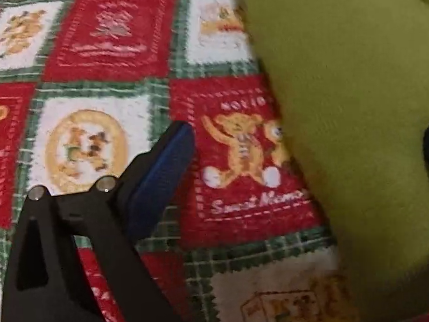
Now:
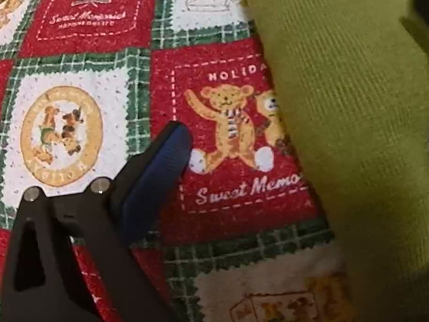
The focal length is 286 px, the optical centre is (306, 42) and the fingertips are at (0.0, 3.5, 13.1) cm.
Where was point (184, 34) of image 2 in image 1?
[199, 67]
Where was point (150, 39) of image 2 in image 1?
[167, 70]
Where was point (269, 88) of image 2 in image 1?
[276, 117]
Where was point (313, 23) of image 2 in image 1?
[312, 58]
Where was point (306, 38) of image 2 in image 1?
[306, 71]
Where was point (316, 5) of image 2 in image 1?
[315, 42]
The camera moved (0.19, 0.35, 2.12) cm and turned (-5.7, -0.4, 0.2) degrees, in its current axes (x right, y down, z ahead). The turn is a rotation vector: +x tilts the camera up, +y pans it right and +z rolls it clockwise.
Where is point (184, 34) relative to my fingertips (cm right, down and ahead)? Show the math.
Match in image 1: (199, 67)
Lens distortion: too large to triangulate
Depth by eye ≈ 14.0 cm
Right of the camera ≈ -6.4 cm
Down from the camera ≈ -0.4 cm
From the fingertips = (right, down, depth) − fingertips = (-6.4, -0.4, 14.0) − (0.0, 3.5, 13.1) = (-6.4, -3.9, 0.9) cm
Between the fingers? no
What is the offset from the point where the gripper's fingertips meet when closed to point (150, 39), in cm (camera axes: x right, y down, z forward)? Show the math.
Match in image 1: (167, 70)
Lens distortion: too large to triangulate
Depth by eye ≈ 13.2 cm
Right of the camera ≈ -8.1 cm
Down from the camera ≈ -0.1 cm
From the fingertips = (right, down, depth) − fingertips = (-8.1, -0.1, 13.2) − (0.0, 3.5, 13.1) = (-8.1, -3.6, 0.1) cm
Between the fingers? no
